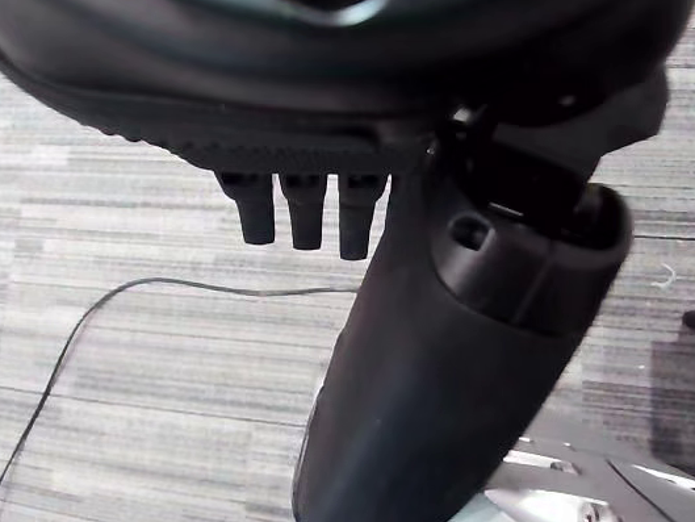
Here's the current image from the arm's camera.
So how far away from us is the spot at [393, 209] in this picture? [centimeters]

Its depth is about 7.5 cm.

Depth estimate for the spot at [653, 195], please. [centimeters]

Roughly 55.4 cm from the viewpoint.

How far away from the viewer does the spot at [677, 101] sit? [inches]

Estimated at 22.1 in.

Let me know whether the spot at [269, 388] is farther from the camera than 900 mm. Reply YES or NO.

NO.

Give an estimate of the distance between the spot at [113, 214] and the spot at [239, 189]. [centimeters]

approx 71.9 cm

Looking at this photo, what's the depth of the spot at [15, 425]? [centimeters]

Its depth is about 68.0 cm.

